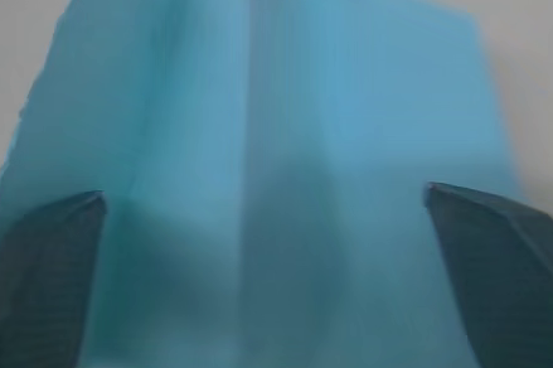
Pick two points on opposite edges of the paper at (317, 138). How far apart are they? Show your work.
Actual span: about 10.2 cm
Endpoints: (33, 87), (514, 174)
Span in pixels = sqrt((514 - 33)^2 + (174 - 87)^2) = 489 px
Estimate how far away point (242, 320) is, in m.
0.087
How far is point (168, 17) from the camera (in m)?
0.122
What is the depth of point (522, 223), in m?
0.072
